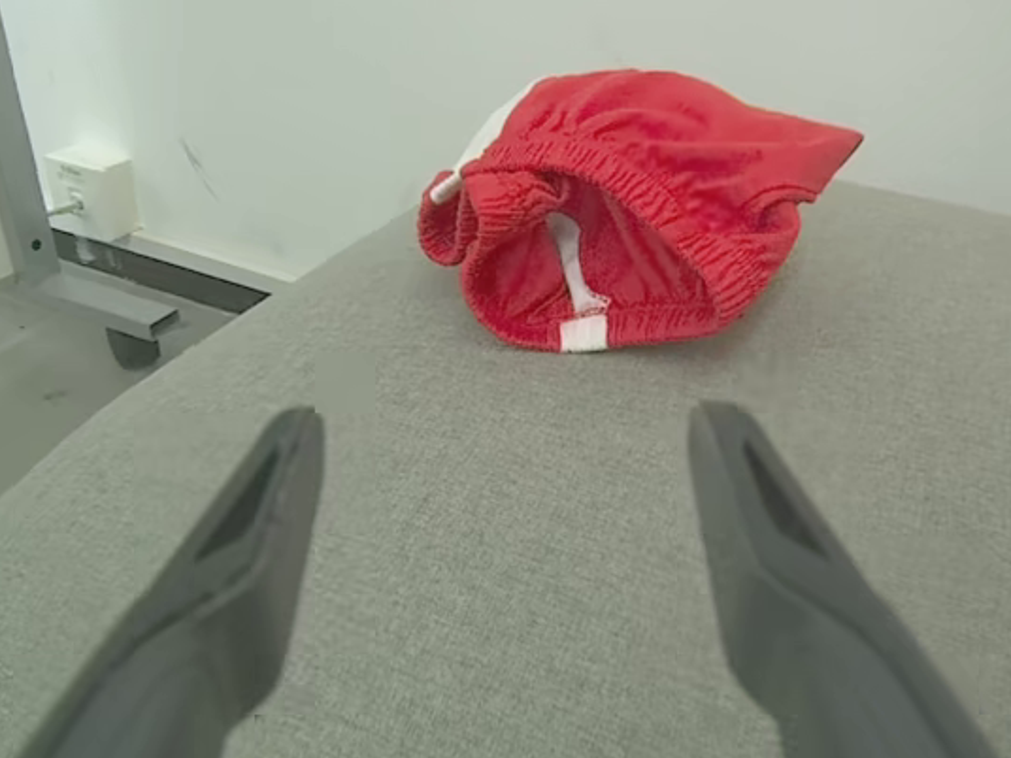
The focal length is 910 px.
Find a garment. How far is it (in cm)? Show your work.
Location: (630, 208)
Edge pixels: (454, 162), (778, 269)
Size in the image = sqrt((778 - 454)^2 + (269 - 162)^2) = 341 px
True size ≈ 13.0 cm
Depth = focal length * true size / size in the image = 910 * 13.0 / 341 = 34.7 cm
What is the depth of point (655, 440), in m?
0.310
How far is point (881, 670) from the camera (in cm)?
7.1
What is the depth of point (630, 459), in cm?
30.3
